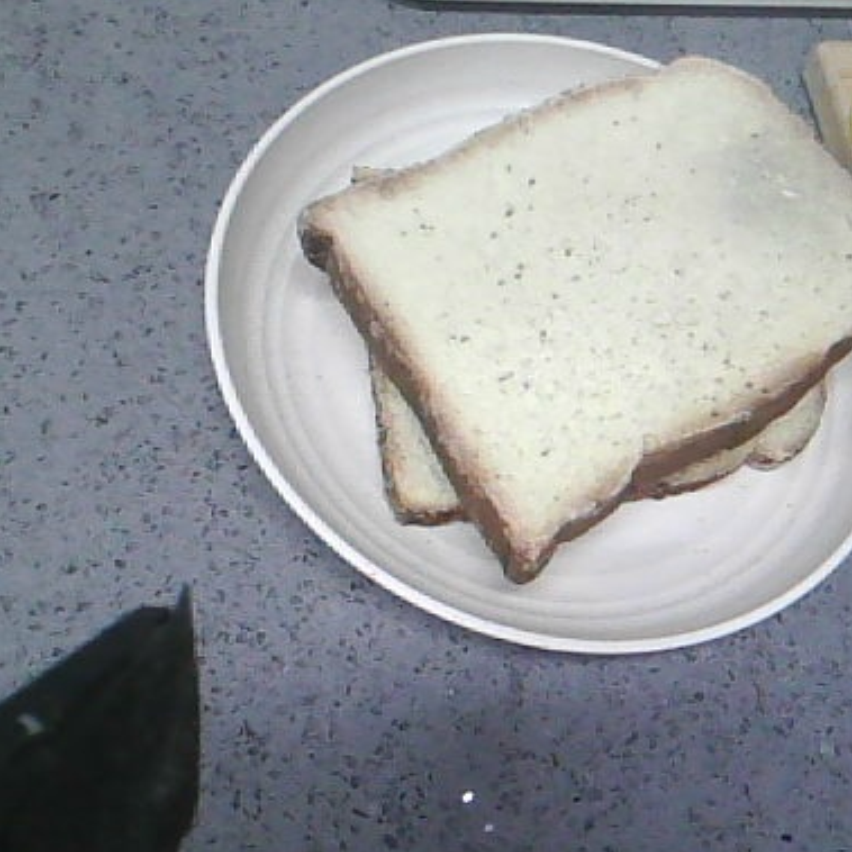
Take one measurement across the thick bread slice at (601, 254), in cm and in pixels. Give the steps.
True size: about 10.6 cm
Opposite edges: (516, 117), (723, 449)
Size in pixels = sqrt((723 - 516)^2 + (449 - 117)^2) = 391 px
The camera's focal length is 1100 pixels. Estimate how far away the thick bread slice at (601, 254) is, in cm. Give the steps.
Distance = focal length * true size / size in pixels = 1100 * 10.6 / 391 = 29.8 cm
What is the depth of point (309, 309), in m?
0.32
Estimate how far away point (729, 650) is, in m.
0.30
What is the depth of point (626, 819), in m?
0.27
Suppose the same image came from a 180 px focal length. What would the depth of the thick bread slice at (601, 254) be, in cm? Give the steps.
Distance = focal length * true size / size in pixels = 180 * 10.6 / 391 = 4.9 cm
